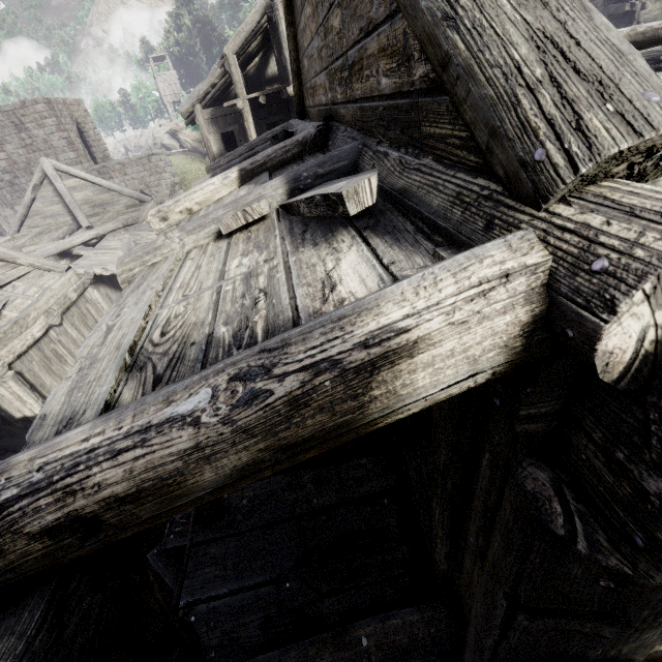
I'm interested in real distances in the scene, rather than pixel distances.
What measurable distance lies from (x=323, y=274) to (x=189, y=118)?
21.2 metres

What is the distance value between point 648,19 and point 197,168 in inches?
1888

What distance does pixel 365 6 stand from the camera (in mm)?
2057

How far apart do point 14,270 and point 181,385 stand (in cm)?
1467

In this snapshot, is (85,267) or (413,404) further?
(85,267)

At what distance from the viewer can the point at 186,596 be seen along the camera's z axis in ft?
10.3

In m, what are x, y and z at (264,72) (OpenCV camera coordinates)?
(-3.94, -15.24, 19.55)

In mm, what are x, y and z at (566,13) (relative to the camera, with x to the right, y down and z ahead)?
(681, -918, 958)

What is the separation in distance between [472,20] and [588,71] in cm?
48

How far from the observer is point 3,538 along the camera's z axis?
993 mm

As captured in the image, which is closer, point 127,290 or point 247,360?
point 247,360

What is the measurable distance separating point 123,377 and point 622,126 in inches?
77.8

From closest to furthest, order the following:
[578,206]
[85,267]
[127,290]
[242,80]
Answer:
[578,206]
[127,290]
[85,267]
[242,80]

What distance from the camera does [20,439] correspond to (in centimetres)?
984

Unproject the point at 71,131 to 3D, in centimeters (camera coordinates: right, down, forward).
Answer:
(-1909, -1467, 2439)

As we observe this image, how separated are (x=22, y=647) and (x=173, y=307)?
1.46 metres

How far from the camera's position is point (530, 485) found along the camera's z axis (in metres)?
1.18

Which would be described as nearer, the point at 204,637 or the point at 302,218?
the point at 302,218

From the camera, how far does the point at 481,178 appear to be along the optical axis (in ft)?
4.17

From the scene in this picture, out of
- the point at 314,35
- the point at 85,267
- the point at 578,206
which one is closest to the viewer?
the point at 578,206

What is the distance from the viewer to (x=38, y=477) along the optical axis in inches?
39.6

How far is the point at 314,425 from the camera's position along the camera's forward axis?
0.98 meters

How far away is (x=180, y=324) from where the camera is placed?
1750 millimetres
